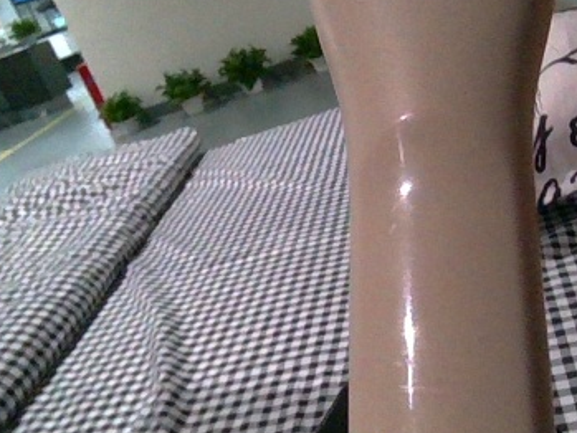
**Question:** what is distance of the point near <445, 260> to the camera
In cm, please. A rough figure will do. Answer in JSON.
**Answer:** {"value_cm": 7}

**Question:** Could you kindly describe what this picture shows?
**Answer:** The picture shows a smooth, glossy beige-brown object close to the camera, with a checked cloth surface behind it and a row of green potted plants by a wall in an indoor space.

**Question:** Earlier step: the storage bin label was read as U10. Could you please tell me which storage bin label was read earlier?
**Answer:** The storage bin label was read as U10.

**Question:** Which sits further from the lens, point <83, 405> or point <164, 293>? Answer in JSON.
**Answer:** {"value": "point <164, 293>"}

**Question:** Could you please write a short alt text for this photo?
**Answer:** A shiny beige-brown object stands in front of black-and-white checked fabric, with potted plants along a wall behind.

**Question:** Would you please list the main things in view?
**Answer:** Shiny beige-brown object, checked fabric, potted plants, pale wall, grey floor

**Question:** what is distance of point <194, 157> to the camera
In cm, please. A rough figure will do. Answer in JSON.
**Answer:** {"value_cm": 161}

